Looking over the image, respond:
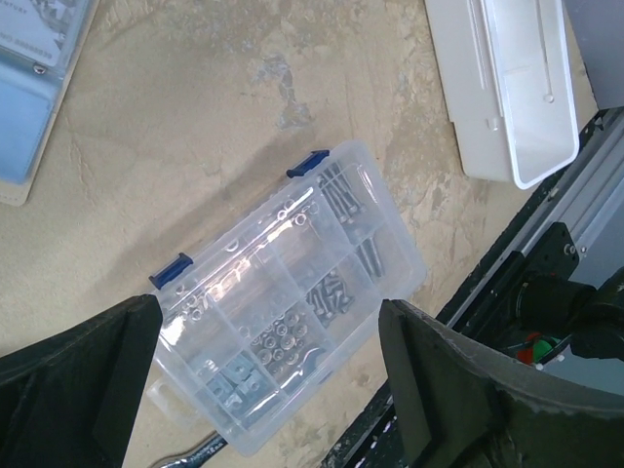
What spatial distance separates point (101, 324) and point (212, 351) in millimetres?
173

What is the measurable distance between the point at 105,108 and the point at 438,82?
0.29 metres

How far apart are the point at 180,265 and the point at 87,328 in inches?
5.77

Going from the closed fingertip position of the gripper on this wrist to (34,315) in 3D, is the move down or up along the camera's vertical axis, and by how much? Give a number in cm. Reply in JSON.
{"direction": "down", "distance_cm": 2.5}

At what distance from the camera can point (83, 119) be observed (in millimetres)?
247

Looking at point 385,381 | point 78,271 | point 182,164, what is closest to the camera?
point 78,271

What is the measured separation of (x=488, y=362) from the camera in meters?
0.09

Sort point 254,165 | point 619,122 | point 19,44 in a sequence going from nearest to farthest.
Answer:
point 19,44, point 254,165, point 619,122

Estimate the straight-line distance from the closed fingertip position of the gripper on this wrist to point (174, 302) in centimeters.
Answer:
12.2

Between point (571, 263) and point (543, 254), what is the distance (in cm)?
5.9

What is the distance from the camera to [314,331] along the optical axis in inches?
12.26

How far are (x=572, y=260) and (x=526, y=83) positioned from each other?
9.10 inches

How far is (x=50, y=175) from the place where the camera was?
0.792 feet

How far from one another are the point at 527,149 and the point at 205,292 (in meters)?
0.34

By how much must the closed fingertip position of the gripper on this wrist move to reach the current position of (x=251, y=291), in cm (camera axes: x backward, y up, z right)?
(-13.1, -1.3, -2.5)

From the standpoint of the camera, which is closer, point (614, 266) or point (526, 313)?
point (526, 313)

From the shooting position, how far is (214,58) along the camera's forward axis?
0.933 ft

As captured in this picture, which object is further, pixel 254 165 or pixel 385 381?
pixel 385 381

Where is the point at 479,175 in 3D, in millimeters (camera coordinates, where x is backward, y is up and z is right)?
(-409, 55, 159)

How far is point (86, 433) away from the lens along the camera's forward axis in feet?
0.30

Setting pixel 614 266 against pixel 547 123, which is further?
pixel 614 266

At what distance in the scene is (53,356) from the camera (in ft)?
0.28

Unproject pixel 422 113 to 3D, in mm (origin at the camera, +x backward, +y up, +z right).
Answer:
(-388, 109, 100)

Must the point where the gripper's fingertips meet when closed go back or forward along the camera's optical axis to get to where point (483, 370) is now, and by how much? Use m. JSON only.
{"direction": "back", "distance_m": 0.064}

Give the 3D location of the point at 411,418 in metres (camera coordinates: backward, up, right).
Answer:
(-0.115, -0.050, 0.027)

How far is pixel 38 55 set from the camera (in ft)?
0.74

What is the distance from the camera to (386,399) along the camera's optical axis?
0.41 meters
